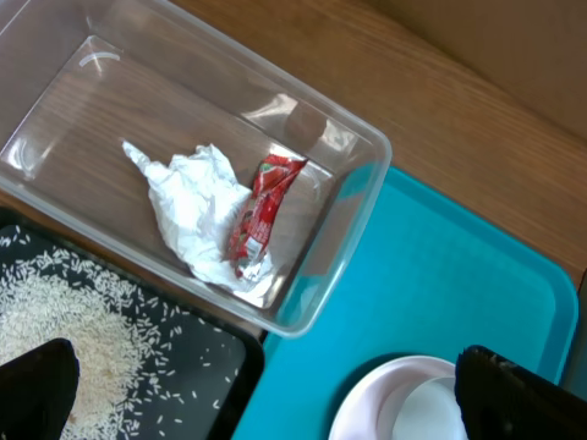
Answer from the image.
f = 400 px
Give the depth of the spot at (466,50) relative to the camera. ~47.8 cm
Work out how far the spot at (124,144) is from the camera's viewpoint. ~36.2 cm
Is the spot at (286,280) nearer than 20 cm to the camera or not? no
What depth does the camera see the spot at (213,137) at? ~39.6 cm
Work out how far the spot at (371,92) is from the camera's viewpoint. ~45.6 cm
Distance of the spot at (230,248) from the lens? ~35.2 cm
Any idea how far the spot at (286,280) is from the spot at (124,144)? ~20.2 cm
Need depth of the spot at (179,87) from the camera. ~39.3 cm
